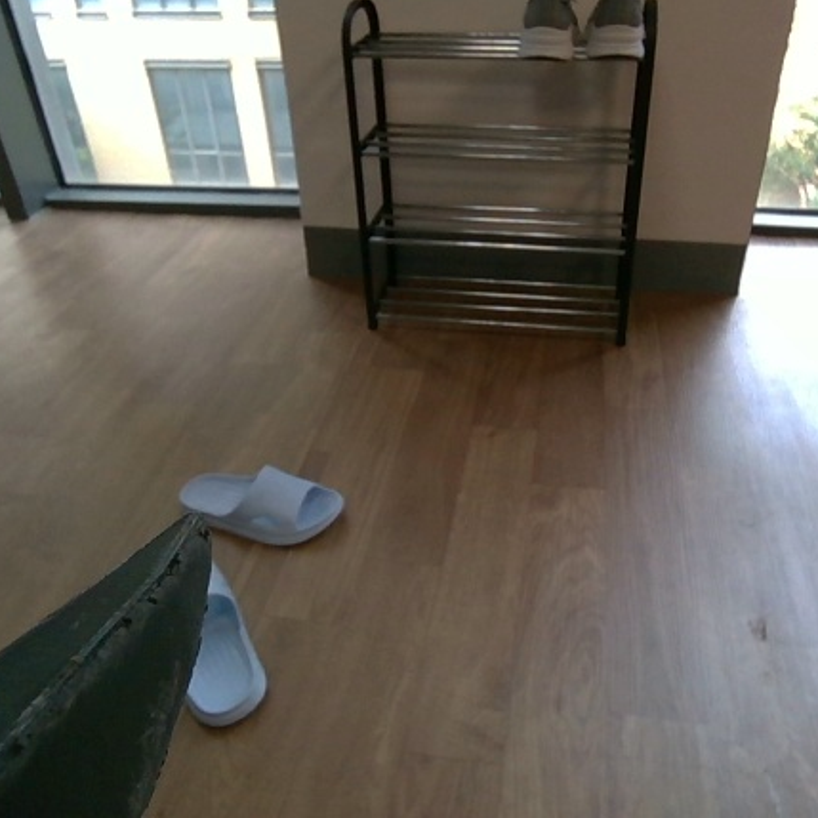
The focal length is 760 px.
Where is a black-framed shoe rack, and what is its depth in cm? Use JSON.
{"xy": [563, 304], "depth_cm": 145.5}
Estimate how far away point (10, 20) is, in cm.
175.2
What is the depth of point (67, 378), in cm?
122.8
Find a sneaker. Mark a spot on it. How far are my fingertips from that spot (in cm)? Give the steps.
Where the fingertips would meet: at (523, 539), depth ≈ 10.0 cm
Sneaker: at (550, 21), depth ≈ 113.9 cm
Ahead = object depth - fingertip depth = 113.9 - 10.0 = 103.9 cm
Right of the fingertips ≈ 12.2 cm
Down from the fingertips ≈ -54.6 cm
Distance = sqrt(ahead^2 + right^2 + down^2) = sqrt(103.9^2 + 12.2^2 + (-54.6)^2) = 118.0 cm
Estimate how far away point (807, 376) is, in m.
1.25
